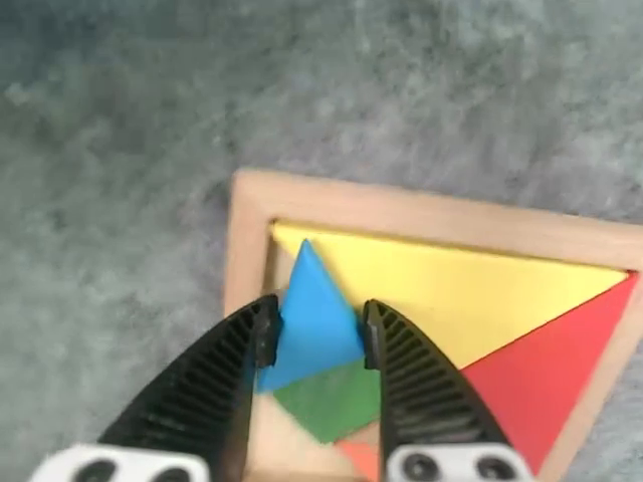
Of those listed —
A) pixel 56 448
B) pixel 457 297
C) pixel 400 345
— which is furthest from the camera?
pixel 56 448

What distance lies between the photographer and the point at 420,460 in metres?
0.076

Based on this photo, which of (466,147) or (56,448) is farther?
(56,448)

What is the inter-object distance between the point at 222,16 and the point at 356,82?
0.034 metres

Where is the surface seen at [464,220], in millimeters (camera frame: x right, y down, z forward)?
(34, -5, 117)

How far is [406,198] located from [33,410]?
136mm

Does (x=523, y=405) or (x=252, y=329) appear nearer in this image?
(x=252, y=329)

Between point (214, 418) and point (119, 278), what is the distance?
0.202 feet

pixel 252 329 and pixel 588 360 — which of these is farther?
pixel 588 360

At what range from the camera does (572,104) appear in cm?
11.5

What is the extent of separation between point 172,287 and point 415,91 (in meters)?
0.085

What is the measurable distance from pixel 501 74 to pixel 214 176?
0.249 ft

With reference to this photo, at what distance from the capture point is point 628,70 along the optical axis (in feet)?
0.369

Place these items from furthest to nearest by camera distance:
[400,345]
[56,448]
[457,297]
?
[56,448] > [457,297] > [400,345]

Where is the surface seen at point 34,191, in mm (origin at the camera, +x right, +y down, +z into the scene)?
(-76, -13, 116)

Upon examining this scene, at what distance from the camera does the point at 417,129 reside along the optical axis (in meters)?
0.115

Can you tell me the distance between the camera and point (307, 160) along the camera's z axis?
0.383ft

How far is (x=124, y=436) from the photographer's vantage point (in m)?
0.079

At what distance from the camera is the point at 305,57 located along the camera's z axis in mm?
107

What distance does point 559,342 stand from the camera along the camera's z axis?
0.133 m

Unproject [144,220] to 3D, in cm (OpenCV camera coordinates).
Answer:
(-5.0, -0.6, 12.1)

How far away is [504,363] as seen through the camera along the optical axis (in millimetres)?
135

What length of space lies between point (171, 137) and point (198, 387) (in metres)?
0.060
